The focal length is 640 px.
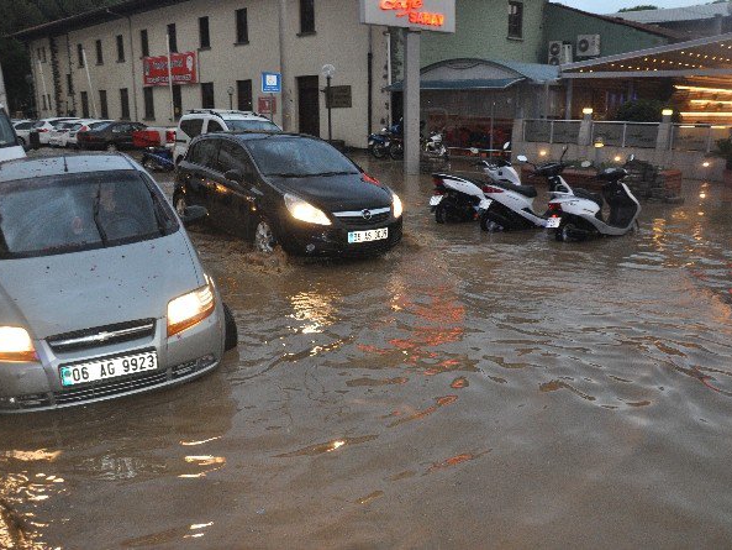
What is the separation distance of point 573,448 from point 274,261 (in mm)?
5096

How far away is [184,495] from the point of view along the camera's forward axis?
3.48 m

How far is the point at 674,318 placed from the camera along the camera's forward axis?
5980 millimetres

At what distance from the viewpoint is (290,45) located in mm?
29038

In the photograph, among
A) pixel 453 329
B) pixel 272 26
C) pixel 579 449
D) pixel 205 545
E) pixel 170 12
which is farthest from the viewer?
pixel 170 12

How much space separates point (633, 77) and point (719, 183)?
645 centimetres

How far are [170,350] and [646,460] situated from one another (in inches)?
119

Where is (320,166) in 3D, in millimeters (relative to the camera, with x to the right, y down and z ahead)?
(-631, -1505, 8840)

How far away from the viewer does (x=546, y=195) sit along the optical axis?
14.4m

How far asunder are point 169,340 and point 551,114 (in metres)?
20.4

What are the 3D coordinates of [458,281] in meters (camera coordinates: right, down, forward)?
(1.09, 0.07, 7.47)

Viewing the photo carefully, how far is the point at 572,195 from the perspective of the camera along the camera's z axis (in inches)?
368

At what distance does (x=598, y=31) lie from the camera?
28175 millimetres

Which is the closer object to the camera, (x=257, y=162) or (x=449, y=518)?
(x=449, y=518)

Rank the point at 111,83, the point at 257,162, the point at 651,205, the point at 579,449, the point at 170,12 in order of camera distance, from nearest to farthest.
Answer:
the point at 579,449, the point at 257,162, the point at 651,205, the point at 170,12, the point at 111,83

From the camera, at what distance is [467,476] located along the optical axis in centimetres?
353

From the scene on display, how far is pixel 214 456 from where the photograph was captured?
3.85 m

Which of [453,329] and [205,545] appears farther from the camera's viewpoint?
[453,329]

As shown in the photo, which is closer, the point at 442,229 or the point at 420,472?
the point at 420,472

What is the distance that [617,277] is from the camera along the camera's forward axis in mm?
7448

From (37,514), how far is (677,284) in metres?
6.53

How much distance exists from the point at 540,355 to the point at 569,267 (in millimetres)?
3136

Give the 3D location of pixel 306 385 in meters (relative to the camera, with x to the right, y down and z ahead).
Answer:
(-0.44, 0.82, 4.76)
